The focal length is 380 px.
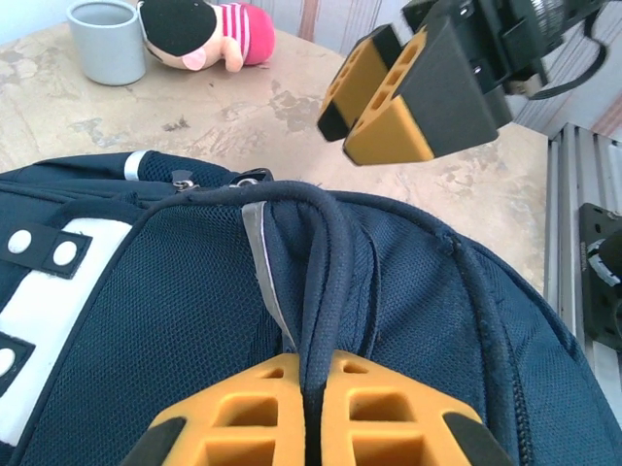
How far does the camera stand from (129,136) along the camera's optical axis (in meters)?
0.413

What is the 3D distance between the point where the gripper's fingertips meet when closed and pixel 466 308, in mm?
45

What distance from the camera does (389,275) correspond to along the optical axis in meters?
0.108

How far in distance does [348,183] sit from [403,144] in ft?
0.820

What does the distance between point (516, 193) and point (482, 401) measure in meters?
0.444

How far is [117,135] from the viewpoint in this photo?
16.15 inches

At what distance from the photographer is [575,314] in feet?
1.197

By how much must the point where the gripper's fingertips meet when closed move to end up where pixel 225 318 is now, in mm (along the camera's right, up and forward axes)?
(-30, 2, 43)

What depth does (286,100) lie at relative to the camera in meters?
0.509

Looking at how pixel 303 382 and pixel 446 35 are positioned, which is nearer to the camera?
pixel 303 382

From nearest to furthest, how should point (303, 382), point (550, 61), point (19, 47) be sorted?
point (303, 382), point (19, 47), point (550, 61)

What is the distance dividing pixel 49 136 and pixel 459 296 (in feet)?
1.441

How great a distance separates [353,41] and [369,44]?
19.68 inches

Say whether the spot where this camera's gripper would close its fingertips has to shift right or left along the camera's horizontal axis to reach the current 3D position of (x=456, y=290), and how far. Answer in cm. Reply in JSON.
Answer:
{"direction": "right", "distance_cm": 4.1}

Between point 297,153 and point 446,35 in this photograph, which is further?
point 297,153

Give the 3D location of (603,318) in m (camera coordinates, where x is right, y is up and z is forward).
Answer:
(0.282, -0.084, 0.357)

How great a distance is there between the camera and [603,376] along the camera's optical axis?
0.325 meters

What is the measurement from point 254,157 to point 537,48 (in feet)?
0.996

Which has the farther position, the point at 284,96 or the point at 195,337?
the point at 284,96

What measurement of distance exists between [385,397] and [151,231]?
0.128 metres

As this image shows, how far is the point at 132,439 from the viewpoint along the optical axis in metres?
0.124

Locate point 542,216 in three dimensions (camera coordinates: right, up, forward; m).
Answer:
(0.283, 0.017, 0.450)

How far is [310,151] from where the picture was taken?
0.450 m

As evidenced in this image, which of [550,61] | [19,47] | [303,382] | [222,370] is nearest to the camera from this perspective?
[303,382]

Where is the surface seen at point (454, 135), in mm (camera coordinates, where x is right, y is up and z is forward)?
(69, 44, 176)

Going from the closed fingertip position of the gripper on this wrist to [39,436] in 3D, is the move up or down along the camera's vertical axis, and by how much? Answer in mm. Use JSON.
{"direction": "down", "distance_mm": 38}

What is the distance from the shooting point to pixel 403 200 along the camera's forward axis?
423mm
